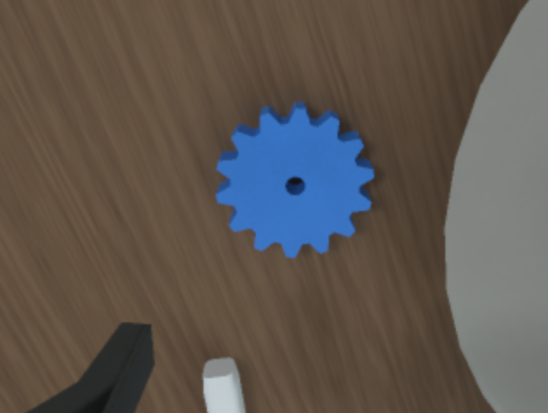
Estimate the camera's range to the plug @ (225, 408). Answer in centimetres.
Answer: I'd estimate 20.9 centimetres.
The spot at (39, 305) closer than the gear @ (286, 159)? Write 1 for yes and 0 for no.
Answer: 0
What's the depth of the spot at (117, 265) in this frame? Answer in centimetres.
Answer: 20.2 centimetres.
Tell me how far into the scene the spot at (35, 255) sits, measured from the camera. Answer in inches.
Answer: 7.9 inches from the camera.
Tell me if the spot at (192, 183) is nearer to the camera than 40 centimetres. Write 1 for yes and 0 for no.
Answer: 1
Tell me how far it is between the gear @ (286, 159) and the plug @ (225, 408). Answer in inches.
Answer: Around 3.6 inches, point to point.
